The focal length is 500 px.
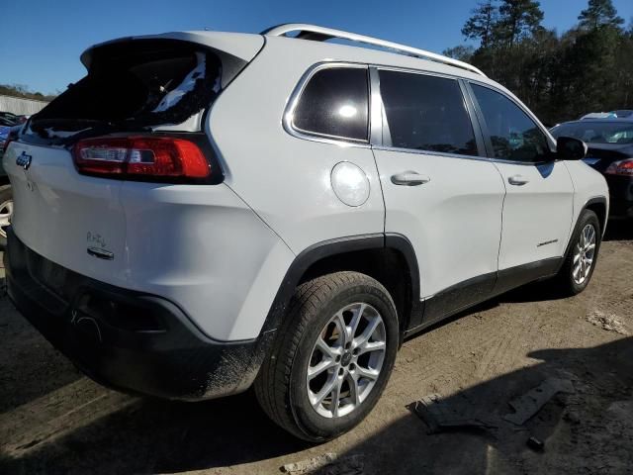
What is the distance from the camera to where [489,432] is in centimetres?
244

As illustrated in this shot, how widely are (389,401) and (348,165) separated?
4.45ft

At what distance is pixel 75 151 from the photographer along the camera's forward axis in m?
1.87

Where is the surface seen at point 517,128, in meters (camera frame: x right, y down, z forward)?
(1.43, -0.77, 3.51)

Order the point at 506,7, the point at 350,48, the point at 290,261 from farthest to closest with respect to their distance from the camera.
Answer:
the point at 506,7, the point at 350,48, the point at 290,261

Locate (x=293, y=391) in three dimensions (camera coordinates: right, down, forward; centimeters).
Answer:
(-10, 64, 206)

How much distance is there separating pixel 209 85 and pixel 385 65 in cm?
106

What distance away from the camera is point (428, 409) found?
261 centimetres

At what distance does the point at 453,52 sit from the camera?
4884cm

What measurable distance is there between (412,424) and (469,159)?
151cm

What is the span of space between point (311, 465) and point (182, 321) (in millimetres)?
951

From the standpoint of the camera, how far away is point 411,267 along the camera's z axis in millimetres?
2498

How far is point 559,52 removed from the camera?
134 feet

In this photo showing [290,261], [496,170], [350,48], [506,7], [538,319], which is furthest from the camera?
[506,7]

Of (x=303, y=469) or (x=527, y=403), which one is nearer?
(x=303, y=469)

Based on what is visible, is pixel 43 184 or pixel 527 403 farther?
pixel 527 403

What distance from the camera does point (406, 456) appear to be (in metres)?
2.26

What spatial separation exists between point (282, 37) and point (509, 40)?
5024cm

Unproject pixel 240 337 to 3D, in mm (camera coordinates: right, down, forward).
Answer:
(-282, 375, 1851)

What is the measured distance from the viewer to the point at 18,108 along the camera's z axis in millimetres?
36375

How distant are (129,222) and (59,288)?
0.56 metres

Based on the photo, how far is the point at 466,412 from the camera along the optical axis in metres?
2.60

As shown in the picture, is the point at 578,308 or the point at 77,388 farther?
the point at 578,308
